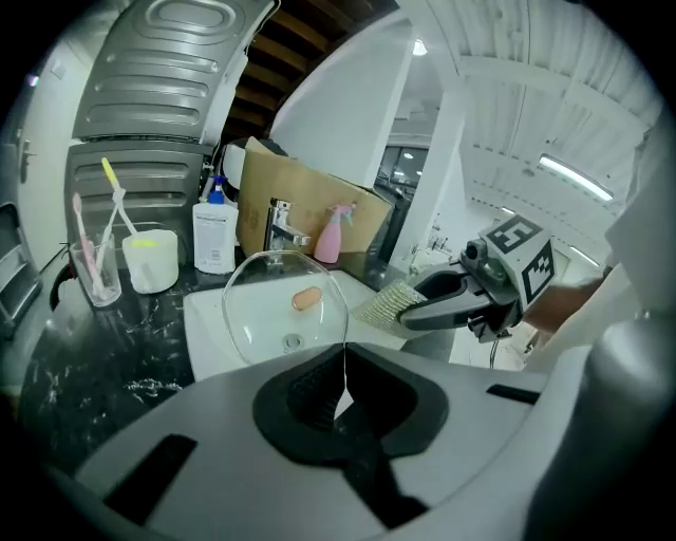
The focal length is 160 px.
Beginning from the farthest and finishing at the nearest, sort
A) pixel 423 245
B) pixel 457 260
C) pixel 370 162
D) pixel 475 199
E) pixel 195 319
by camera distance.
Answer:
pixel 475 199, pixel 423 245, pixel 370 162, pixel 195 319, pixel 457 260

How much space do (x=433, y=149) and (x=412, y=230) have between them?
0.884 meters

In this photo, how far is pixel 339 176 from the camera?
1010 mm

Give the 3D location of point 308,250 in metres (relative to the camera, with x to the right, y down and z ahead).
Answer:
(-0.111, -0.057, 0.553)

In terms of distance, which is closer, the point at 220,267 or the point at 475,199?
the point at 220,267

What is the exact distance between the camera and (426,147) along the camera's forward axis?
3884mm

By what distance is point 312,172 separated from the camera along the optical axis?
0.404m

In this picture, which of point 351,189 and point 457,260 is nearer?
point 457,260

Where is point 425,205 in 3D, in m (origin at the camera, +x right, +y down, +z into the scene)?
(0.838, -0.613, 1.419)

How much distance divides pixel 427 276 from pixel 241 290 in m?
0.359

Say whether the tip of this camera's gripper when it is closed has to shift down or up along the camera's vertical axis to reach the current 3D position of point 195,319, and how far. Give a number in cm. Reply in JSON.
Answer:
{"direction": "down", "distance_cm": 4.5}

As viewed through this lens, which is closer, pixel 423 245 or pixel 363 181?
pixel 363 181

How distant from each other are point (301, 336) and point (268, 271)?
20.1 centimetres

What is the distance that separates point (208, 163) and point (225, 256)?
452 millimetres

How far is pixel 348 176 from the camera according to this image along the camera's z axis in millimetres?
970

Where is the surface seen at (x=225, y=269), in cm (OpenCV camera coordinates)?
(-25.0, 0.6, 30.3)

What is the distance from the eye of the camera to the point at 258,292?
34.8 cm

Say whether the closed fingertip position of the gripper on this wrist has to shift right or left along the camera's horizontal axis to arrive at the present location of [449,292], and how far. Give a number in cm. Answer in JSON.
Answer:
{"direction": "right", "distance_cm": 13.9}

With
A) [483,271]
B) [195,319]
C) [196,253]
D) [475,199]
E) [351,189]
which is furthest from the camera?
[475,199]

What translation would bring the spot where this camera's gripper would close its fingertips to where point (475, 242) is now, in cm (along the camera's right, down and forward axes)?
(15.7, -8.4, 5.0)

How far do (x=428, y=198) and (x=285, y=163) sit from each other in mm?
1475

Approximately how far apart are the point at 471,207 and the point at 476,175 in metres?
2.031

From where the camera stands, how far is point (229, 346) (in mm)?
245

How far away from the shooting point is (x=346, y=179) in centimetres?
97.5

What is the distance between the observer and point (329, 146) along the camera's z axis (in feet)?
3.421

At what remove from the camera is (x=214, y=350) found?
0.222 m

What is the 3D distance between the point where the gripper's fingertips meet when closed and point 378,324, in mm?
94
